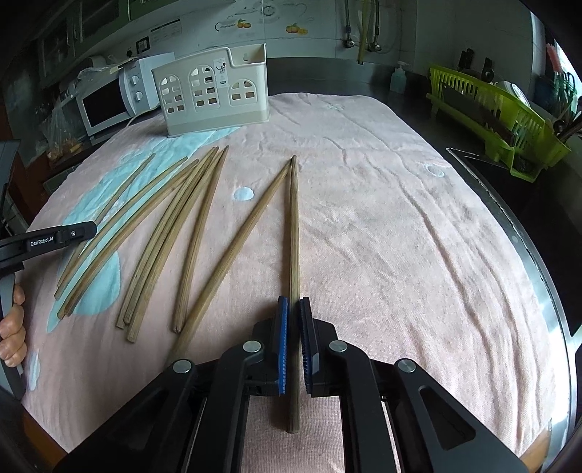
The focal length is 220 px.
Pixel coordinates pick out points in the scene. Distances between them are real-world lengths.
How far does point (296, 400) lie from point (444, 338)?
9.6 centimetres

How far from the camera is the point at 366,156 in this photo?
24.2cm

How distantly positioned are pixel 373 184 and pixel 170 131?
1.186 feet

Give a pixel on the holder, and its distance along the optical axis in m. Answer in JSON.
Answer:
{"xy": [215, 98], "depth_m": 0.290}

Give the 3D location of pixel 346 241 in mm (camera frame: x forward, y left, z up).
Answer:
(160, -41, 5)

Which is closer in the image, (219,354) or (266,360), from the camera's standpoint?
(266,360)

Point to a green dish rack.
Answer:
(498, 109)

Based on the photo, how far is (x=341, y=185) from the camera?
205 millimetres

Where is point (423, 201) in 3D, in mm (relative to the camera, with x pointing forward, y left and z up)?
(189, -131, 45)

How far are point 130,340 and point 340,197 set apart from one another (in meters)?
0.201

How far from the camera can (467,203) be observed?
0.620 feet

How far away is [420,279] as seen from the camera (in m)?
0.135

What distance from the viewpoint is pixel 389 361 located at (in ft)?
0.339

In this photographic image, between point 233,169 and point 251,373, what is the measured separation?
0.704ft

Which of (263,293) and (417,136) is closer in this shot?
(263,293)

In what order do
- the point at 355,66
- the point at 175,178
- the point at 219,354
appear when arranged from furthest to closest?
the point at 355,66
the point at 175,178
the point at 219,354

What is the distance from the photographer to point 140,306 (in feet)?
0.411

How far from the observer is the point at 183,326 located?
12.2cm

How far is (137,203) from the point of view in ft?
0.684
